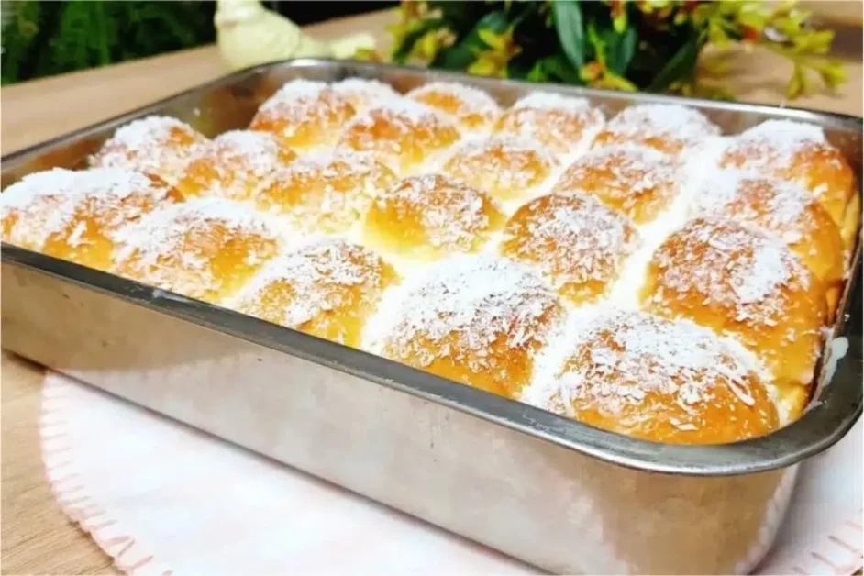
So how far away from us is the sweet bread roll at pixel (660, 382) in this picture? Tell me briefly. Estimated at 39.3 cm.
So how far away from us is point (211, 233) in this picture? Tell me briefly. Estimated at 46.8 cm.
So how far away from us is point (636, 389) in this picture? Tell me briefly. Estimated at 39.3 cm.
So how far away from us is point (205, 436) in this picture? Tell me briefly. Estimated at 44.7 cm.
